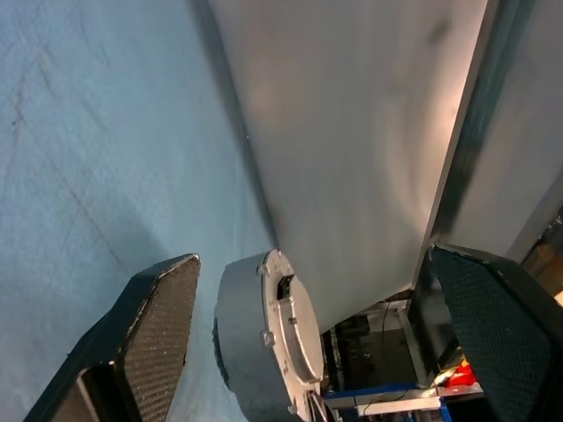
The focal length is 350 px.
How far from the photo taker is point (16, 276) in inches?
4.26

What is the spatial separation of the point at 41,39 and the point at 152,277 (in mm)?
121

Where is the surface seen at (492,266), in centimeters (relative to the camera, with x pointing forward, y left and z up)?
(7.7, -4.7, -1.2)

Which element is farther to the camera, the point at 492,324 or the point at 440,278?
the point at 440,278

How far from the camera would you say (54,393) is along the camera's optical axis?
2.28 inches

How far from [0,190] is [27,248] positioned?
0.020 metres

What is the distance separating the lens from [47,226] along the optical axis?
4.91 inches

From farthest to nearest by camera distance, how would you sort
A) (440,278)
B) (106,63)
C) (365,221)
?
(365,221)
(106,63)
(440,278)

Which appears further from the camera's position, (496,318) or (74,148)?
(74,148)

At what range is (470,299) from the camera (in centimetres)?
8.4

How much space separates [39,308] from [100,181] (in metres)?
0.066

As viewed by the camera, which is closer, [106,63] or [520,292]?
[520,292]

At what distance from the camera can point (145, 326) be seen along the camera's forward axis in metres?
0.069

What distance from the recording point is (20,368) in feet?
0.337

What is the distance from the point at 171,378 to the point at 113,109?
153 millimetres

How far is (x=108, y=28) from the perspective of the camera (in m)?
0.193

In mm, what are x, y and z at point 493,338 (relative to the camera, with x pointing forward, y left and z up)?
(75, -46, -28)

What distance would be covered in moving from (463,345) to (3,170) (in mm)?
146

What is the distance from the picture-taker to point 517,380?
2.66 inches

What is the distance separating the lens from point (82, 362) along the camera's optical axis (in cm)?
6.1

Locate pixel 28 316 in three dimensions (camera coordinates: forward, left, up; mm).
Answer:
(109, 79, -33)

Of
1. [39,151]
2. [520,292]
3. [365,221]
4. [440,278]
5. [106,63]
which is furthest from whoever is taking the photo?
[365,221]
